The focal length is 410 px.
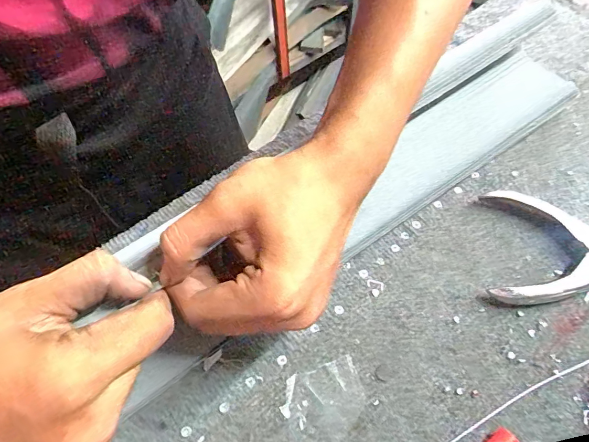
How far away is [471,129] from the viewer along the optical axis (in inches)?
15.44

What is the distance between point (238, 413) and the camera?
11.18 inches

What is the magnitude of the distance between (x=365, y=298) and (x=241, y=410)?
0.121 m

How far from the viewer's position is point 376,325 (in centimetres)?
31.1

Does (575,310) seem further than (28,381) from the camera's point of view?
Yes

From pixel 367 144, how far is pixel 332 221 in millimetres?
50

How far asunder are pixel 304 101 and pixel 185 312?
120.5 centimetres

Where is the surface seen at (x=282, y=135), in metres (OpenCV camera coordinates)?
(-0.012, -0.085, 0.406)

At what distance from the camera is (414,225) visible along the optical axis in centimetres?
34.9

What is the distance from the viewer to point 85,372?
0.175 meters

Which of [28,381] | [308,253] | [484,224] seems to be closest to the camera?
[28,381]

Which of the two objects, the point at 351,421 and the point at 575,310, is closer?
the point at 351,421

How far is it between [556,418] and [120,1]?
15.20 inches

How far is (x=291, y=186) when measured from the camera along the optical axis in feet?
0.734

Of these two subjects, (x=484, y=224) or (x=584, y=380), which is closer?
(x=584, y=380)

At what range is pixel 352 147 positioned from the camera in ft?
0.759

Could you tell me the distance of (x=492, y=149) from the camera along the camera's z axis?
37.3cm

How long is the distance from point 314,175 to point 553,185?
0.269m

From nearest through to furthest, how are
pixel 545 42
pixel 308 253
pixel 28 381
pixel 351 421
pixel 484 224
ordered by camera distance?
pixel 28 381 < pixel 308 253 < pixel 351 421 < pixel 484 224 < pixel 545 42

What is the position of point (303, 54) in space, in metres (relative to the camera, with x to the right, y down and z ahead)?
(0.025, -0.456, 1.125)

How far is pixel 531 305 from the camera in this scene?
311mm

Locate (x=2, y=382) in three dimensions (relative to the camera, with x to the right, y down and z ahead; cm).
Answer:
(-11.6, 6.4, 17.1)

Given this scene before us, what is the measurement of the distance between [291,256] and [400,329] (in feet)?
0.471
